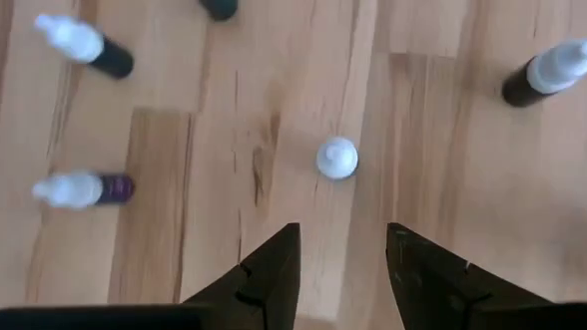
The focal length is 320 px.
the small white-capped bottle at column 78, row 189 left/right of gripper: Left
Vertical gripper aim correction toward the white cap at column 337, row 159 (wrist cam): Up
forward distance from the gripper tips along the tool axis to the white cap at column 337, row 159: 3.4 cm
